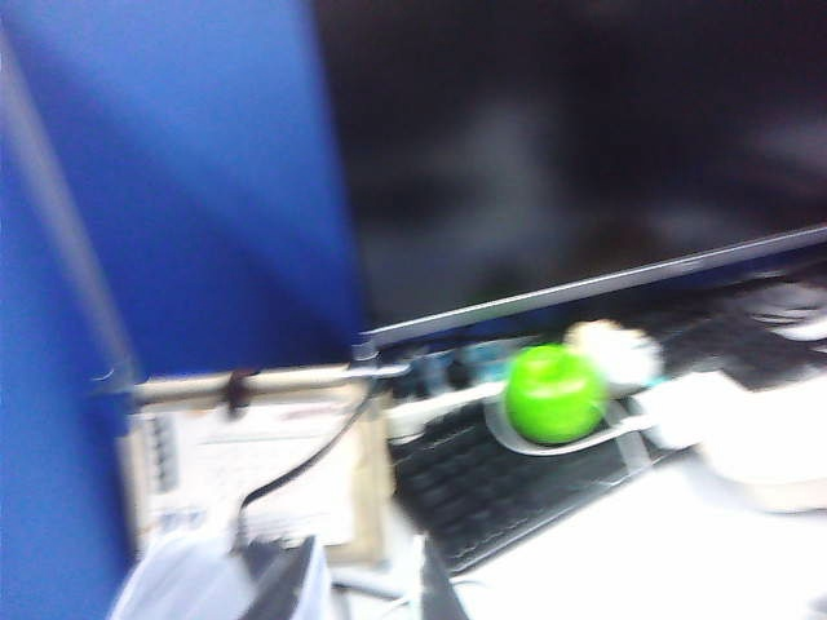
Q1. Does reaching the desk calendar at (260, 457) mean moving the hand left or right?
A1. left

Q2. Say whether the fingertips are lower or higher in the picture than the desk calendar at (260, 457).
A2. lower

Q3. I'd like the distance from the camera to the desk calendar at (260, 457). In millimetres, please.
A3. 451

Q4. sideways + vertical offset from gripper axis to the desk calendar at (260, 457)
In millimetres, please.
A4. 119 to the left, 238 down

